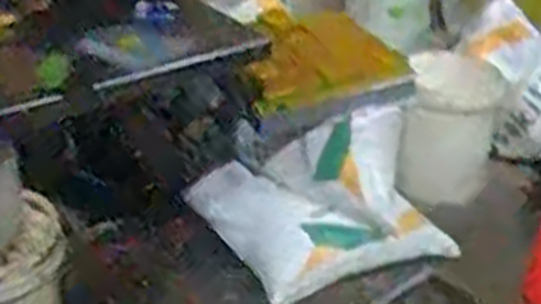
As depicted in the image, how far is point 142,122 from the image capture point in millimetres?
2559

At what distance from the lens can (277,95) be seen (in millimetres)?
2578

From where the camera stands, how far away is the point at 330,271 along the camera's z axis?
8.811ft

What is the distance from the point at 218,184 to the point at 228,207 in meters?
0.069

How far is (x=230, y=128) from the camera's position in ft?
8.679

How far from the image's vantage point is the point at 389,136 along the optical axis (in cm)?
257.8

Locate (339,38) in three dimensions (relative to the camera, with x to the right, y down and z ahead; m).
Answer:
(0.173, -0.283, 2.502)

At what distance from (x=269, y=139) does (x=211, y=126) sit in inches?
6.07

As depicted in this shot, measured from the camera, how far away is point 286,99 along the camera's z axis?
2.562 metres

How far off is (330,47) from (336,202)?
410mm

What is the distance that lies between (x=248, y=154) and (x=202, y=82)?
0.265 m

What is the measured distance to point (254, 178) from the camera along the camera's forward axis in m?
2.693

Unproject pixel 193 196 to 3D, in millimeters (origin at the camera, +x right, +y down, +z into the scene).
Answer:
(-207, 121, 2719)

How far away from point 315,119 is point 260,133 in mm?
163

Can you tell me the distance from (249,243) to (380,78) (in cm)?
60.7

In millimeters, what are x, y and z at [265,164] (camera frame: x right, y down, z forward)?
(-14, 34, 2674)

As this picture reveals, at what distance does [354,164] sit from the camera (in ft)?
8.555

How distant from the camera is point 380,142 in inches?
102.15
